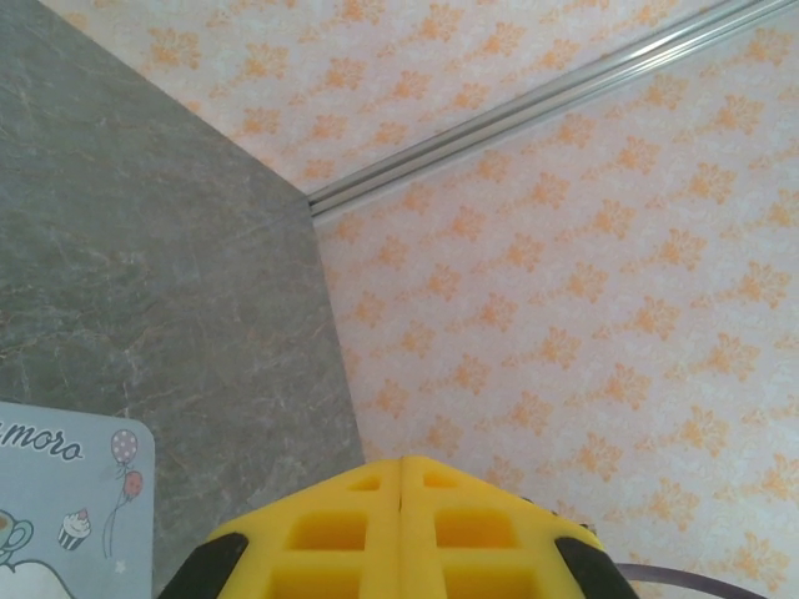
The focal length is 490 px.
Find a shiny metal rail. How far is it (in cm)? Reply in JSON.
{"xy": [417, 159], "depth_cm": 75.5}
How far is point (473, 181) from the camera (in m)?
0.738
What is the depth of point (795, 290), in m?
0.564
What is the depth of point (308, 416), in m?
0.562
